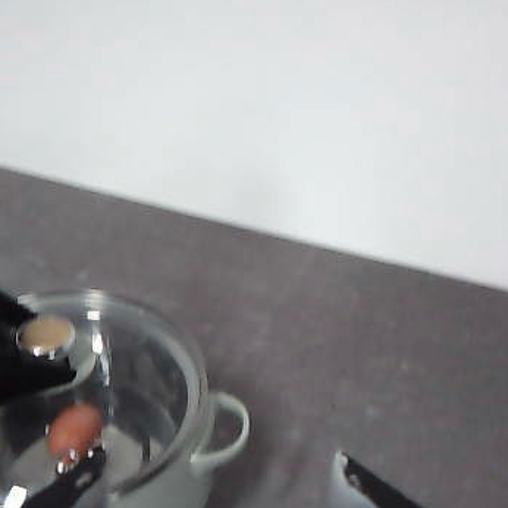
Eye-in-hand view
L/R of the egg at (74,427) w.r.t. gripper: Left.
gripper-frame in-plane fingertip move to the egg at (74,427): 0.121 m to the left / 0.194 m down.
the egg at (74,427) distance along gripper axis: 0.374 m.
